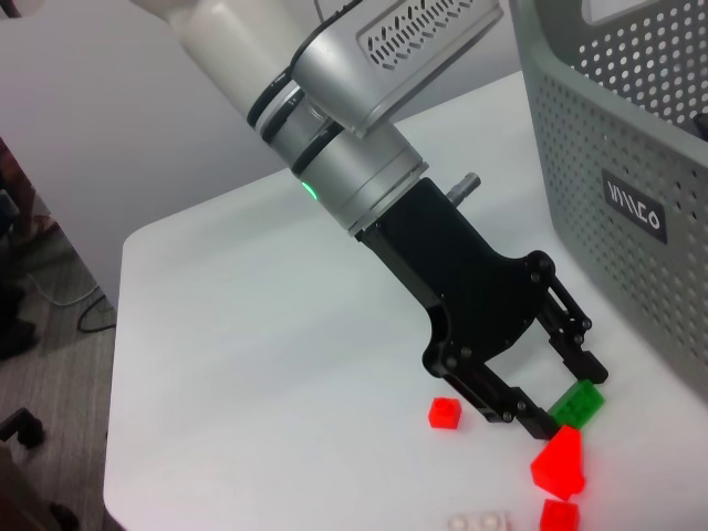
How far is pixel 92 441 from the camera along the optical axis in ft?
5.394

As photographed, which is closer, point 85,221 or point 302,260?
point 302,260

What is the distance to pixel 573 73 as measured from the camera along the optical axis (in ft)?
1.141

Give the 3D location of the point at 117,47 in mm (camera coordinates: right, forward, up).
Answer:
(-269, 749, 246)

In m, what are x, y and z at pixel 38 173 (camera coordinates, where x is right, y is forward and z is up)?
(-0.398, 0.835, 0.119)

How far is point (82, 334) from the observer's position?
205.2cm

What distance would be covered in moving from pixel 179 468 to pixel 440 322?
0.213 meters

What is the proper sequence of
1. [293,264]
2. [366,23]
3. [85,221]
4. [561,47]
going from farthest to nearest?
[85,221], [293,264], [561,47], [366,23]

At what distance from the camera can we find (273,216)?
67.1cm

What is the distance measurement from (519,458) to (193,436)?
0.219 meters

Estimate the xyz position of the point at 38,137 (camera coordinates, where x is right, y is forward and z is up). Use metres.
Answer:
(-0.383, 0.804, 0.156)

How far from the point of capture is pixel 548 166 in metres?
0.442

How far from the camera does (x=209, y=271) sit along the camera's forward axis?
0.624 m

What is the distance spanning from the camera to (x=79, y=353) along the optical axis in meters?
1.970

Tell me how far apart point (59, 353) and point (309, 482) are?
6.012 feet

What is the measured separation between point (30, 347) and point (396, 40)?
2107 millimetres

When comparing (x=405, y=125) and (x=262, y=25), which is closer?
(x=262, y=25)

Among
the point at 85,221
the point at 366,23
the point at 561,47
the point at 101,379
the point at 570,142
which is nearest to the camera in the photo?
the point at 366,23

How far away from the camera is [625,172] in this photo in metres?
0.328

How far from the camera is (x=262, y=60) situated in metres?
0.313

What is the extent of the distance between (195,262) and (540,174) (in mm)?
330

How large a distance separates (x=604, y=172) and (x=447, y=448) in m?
0.174

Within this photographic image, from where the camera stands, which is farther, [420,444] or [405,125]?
[405,125]
